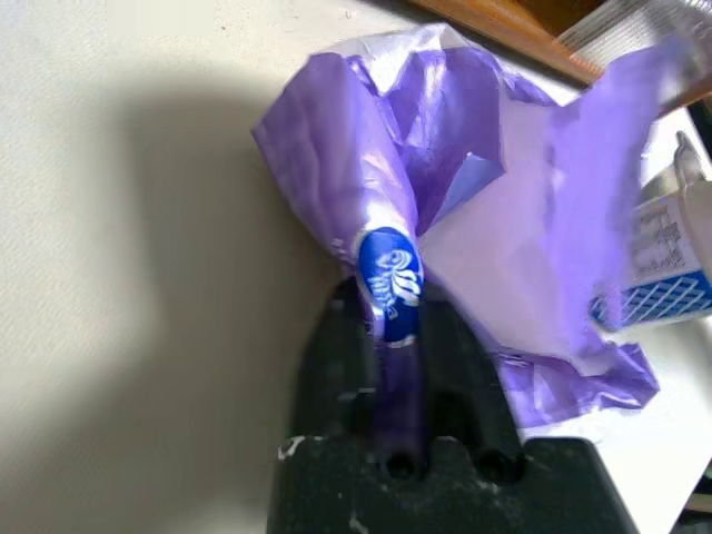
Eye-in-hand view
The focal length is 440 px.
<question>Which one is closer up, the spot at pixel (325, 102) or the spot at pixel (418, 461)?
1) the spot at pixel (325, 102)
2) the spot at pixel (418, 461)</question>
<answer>2)</answer>
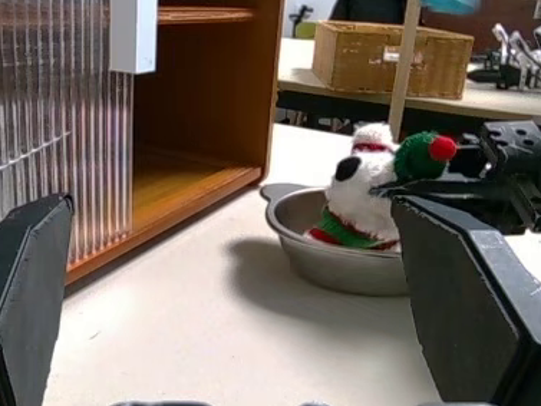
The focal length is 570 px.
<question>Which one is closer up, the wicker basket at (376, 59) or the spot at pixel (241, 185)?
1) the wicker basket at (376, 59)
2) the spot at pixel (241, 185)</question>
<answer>2)</answer>
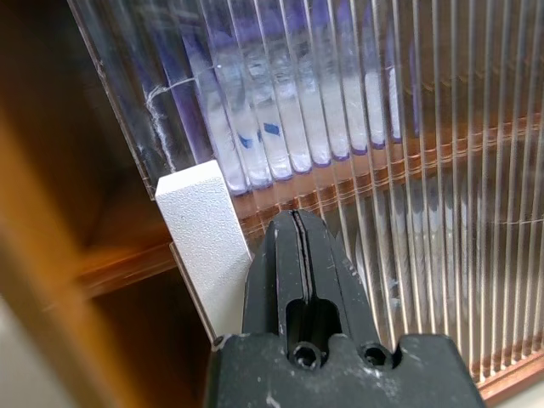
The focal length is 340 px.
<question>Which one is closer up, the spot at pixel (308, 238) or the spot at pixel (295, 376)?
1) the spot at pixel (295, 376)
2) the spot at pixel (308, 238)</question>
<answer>1)</answer>
